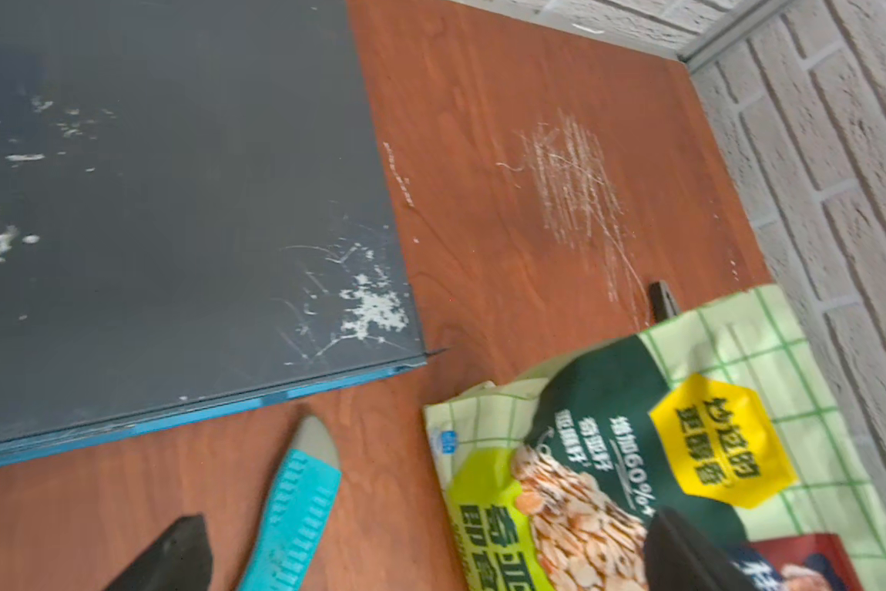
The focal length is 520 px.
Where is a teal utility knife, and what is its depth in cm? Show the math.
Pixel: (307, 482)
Opposite edges: (254, 549), (307, 568)
Size in pixels = √((307 − 254)² + (568 − 549)²) = 56 px
Real size ≈ 2.8 cm
Depth = focal length × real size / size in pixels = 520 × 2.8 / 56 = 26.0 cm
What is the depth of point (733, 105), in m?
0.705
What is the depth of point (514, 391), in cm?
29.3
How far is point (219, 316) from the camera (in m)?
0.254
